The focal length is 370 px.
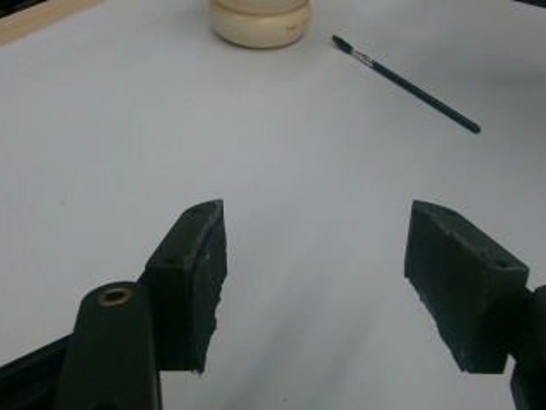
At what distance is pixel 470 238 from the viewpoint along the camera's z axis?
7.9 cm

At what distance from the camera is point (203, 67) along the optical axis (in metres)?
0.335

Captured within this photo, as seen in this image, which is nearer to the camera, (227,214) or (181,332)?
(181,332)

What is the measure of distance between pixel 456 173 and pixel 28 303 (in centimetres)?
27.9

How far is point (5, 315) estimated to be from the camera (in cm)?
19.2

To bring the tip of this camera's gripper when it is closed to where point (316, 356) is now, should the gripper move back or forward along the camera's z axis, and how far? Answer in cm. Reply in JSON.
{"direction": "forward", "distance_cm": 7.0}

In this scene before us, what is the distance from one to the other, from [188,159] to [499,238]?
0.213 metres

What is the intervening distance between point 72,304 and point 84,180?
3.51 inches

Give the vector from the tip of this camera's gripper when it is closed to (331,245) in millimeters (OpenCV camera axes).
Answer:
(22, 17, 110)

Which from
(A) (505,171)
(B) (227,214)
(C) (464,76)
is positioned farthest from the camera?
(C) (464,76)

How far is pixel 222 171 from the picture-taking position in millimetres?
257

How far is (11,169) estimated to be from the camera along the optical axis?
0.253m

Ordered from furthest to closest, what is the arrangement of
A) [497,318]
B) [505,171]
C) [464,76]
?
[464,76] → [505,171] → [497,318]

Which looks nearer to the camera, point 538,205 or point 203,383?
point 203,383

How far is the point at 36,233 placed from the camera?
0.731ft

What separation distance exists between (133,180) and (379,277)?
0.169 meters

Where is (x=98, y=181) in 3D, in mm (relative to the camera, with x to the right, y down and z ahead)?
(-116, -15, 249)

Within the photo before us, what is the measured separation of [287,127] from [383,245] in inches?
4.71

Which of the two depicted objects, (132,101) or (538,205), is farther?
(132,101)

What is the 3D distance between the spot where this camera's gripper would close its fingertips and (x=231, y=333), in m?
0.101

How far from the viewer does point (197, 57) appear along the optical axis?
1.130 ft

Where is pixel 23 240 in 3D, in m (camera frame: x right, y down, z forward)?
(-0.146, 0.020, 0.220)

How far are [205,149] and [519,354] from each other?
0.233 metres

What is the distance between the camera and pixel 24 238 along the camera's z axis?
0.220 metres

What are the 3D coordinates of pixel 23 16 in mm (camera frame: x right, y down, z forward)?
(-283, -214, 426)

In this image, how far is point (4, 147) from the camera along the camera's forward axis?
26.5 cm

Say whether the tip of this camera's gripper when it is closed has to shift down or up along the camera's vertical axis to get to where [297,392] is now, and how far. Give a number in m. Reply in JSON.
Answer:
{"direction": "down", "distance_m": 0.080}
